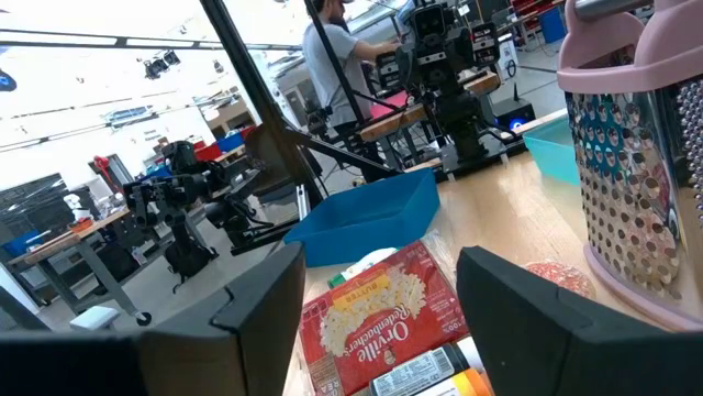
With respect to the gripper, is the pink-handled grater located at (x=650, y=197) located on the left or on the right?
right
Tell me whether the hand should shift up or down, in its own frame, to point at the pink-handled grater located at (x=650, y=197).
down
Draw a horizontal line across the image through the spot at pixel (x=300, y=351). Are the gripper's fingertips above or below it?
above
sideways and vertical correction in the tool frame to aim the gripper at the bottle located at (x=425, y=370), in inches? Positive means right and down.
2.0, 6.9
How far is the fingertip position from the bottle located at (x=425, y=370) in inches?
8.6
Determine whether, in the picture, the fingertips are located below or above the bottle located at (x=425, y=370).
above
